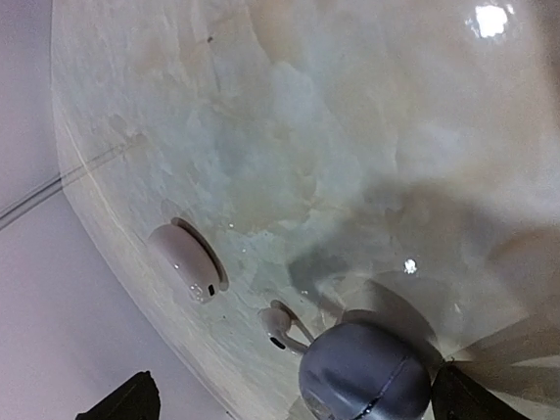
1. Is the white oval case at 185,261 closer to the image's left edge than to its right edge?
yes
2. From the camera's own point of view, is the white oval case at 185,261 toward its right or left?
left
